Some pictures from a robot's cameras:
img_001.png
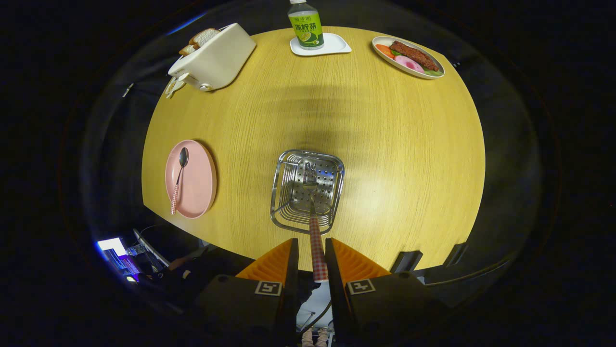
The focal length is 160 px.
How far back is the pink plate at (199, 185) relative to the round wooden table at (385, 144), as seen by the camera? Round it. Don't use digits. Six centimetres.
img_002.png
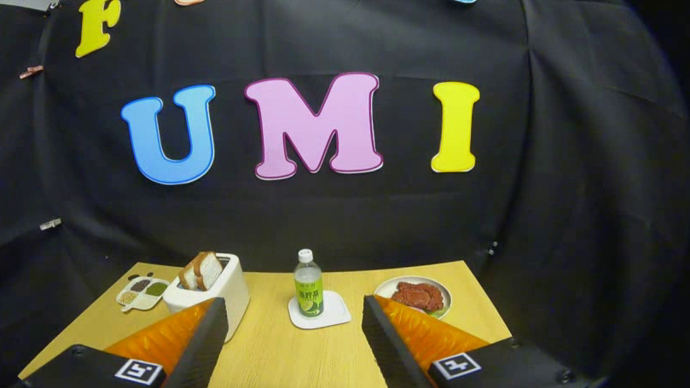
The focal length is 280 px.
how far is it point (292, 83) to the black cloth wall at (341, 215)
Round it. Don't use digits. Forty-seven centimetres.
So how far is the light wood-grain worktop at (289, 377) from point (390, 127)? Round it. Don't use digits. Seventy-five centimetres.
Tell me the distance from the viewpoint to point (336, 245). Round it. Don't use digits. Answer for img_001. Thirteen centimetres.
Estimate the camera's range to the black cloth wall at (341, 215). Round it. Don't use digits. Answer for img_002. Eighty-five centimetres.
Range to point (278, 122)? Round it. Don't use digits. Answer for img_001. Twenty-eight centimetres.
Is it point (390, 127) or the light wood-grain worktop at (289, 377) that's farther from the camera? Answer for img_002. Point (390, 127).
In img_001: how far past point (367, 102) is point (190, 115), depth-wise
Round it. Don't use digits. Seven centimetres.
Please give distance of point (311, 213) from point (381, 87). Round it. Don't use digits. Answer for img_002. Forty-seven centimetres.
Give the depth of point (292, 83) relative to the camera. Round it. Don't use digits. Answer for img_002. Seventy centimetres.
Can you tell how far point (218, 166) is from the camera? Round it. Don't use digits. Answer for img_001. Thirty centimetres.
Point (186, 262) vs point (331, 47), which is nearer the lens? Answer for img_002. Point (331, 47).
